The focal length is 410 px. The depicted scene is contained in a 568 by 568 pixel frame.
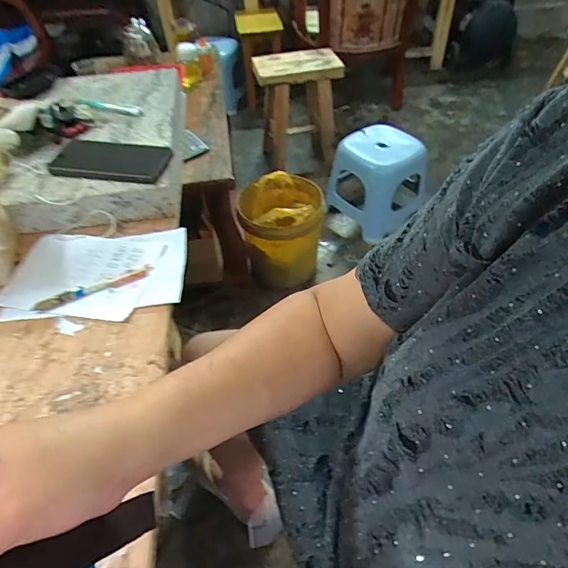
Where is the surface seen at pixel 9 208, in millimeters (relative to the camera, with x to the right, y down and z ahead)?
(-362, -100, 544)

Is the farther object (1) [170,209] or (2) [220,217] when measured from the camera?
(2) [220,217]

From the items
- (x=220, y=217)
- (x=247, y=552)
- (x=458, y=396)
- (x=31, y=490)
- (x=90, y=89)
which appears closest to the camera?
(x=31, y=490)

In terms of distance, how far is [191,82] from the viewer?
4.788 ft

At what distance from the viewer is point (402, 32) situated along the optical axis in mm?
1893

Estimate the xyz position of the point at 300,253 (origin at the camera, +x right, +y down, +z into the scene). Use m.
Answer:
(0.055, -0.099, 1.346)

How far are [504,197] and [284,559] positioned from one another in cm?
94.7

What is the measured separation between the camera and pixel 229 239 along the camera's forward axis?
1231 millimetres

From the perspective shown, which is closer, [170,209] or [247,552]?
[170,209]

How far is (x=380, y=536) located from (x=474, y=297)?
0.199 metres

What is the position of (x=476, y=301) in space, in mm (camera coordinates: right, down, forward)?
(107, 10, 230)

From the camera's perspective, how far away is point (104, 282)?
1.657 feet

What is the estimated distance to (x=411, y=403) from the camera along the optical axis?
25.7cm

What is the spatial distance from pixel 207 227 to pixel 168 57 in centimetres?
77.8

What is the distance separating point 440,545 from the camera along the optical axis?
0.799ft

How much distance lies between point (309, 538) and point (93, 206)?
49.2 centimetres

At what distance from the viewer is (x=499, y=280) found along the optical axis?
0.221 m

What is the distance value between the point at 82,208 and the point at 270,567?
83.0 centimetres

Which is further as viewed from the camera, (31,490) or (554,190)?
(554,190)

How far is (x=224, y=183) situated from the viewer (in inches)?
40.77

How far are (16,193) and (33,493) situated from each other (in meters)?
0.497

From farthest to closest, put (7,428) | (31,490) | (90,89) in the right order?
(90,89), (7,428), (31,490)

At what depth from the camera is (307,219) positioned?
1.231m
